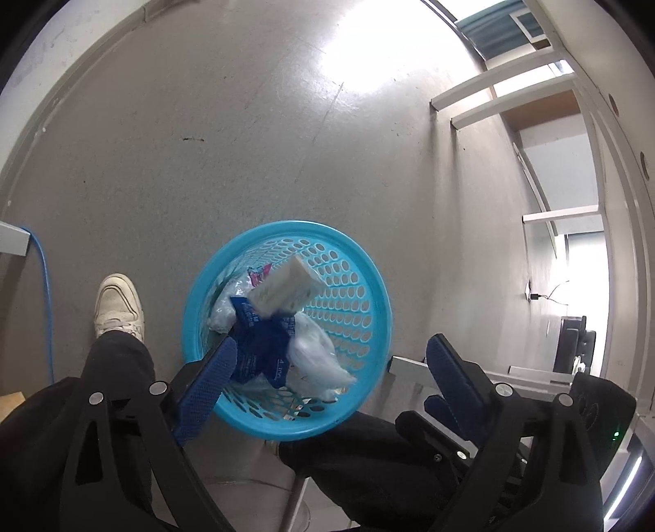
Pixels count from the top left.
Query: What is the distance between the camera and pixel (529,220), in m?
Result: ~1.391 m
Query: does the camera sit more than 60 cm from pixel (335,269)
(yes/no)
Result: no
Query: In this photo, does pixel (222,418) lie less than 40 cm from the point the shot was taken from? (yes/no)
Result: yes
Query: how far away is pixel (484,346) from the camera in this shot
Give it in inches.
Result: ~39.5 in
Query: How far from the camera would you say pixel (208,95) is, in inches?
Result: ~17.2 in
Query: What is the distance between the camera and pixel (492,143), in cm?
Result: ~125.3 cm
